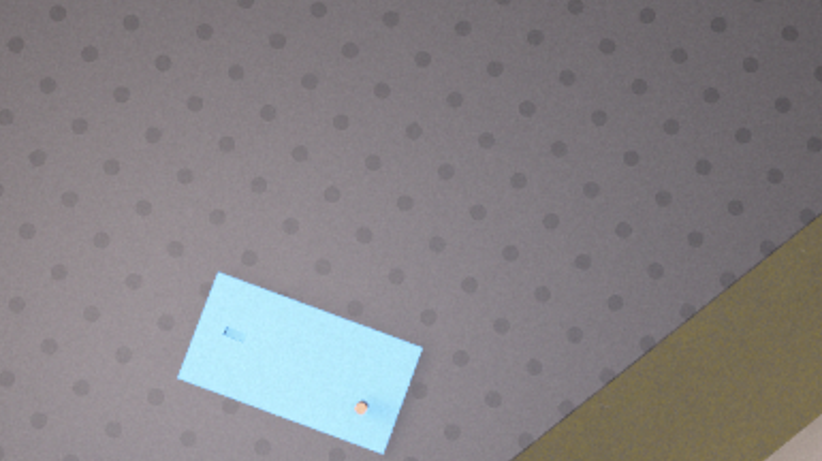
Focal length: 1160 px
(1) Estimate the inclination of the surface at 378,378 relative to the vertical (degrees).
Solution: 90 deg
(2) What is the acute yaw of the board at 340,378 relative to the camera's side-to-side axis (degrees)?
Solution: 20 deg
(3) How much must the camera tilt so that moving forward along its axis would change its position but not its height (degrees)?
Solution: 83 deg
